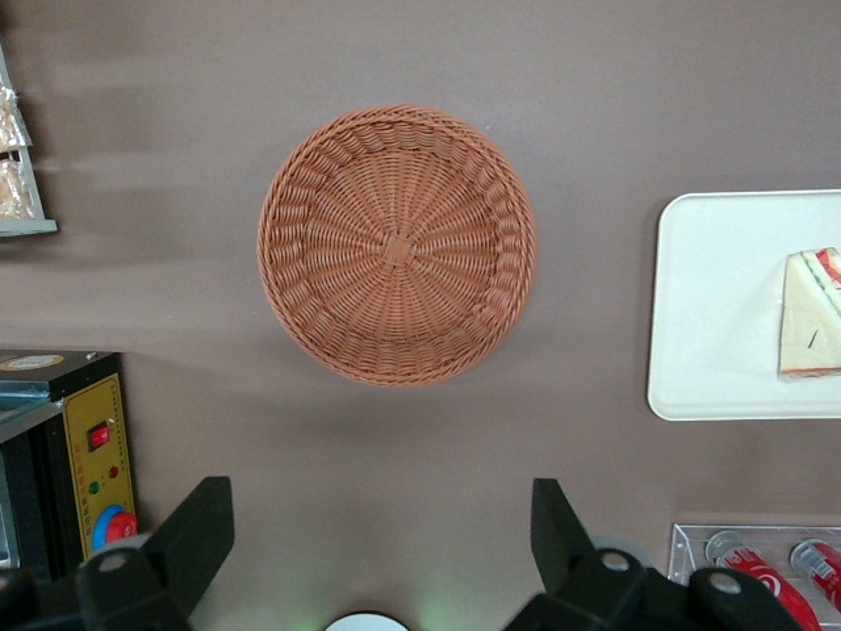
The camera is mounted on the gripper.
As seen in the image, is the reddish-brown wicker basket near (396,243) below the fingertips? No.
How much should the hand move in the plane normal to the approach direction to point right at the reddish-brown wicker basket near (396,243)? Left: 1.7 cm, then up: 7.1 cm.
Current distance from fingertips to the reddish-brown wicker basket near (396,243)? ~43.0 cm.
